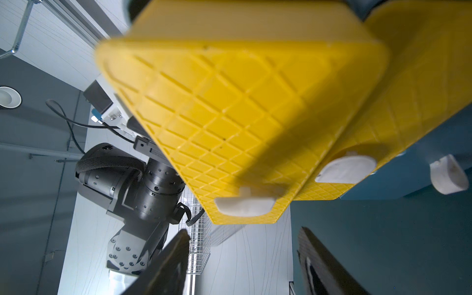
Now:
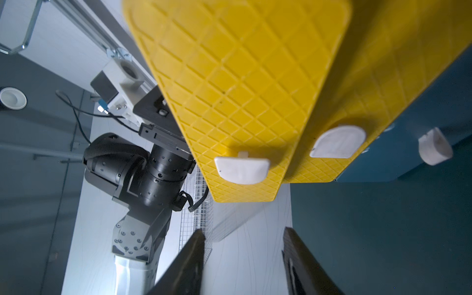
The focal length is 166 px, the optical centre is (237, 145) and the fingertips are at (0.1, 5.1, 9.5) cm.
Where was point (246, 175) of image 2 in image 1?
[248, 211]
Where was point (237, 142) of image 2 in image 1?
[239, 179]
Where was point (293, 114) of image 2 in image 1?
[303, 158]
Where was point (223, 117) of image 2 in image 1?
[223, 160]
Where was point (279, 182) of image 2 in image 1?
[282, 210]
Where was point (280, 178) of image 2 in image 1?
[283, 207]
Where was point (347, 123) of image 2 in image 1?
[357, 151]
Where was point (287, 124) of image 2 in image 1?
[295, 166]
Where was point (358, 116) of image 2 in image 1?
[368, 144]
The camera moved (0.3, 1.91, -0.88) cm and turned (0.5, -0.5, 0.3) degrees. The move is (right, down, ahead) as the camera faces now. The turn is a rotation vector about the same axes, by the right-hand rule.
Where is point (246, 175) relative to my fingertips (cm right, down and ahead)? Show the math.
Same point in image 1: (248, 211)
Lens distortion: small
With the camera's turn undone = (248, 211) rotated by (-0.5, 0.5, -0.3) degrees = (250, 213)
Parallax in y = 213 - 175 = 38 px
Pixels from centre = 213 - 145 = 68 px
Depth = (focal length * move down - pixels from centre * move ahead) / parallax = (166 * 1.91 - 68 * (-0.88)) / 38 = (317.06 - (-59.84)) / 38 = 376.9 / 38 = 9.9 cm
Right of the camera = (x - centre x) * depth / focal length = (246 - 237) * 9.9 / 166 = 0.5 cm
Down from the camera = (y - centre y) * depth / focal length = (175 - 145) * 9.9 / 166 = 1.8 cm
Offset = (right, down, depth) - fingertips = (0.5, 1.8, 9.9) - (0.1, 5.1, 9.5) = (0.4, -3.3, 0.4) cm
Would closing now pinch that exact spot? no
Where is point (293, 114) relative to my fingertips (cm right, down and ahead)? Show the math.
Same point in image 1: (303, 158)
Lens distortion: small
With the camera's turn undone = (303, 158) rotated by (-0.5, 0.5, -0.3) degrees = (305, 159)
Parallax in y = 159 - 114 = 45 px
Pixels from centre = 159 - 145 = 14 px
Depth = (focal length * move down - pixels from centre * move ahead) / parallax = (166 * 1.91 - 14 * (-0.88)) / 45 = (317.06 - (-12.32)) / 45 = 329.38 / 45 = 7.3 cm
Right of the camera = (x - centre x) * depth / focal length = (293 - 237) * 7.3 / 166 = 2.5 cm
Down from the camera = (y - centre y) * depth / focal length = (114 - 145) * 7.3 / 166 = -1.4 cm
Offset = (right, down, depth) - fingertips = (2.5, -1.4, 7.3) - (0.1, 5.1, 9.5) = (2.4, -6.5, -2.2) cm
Would closing now pinch that exact spot? no
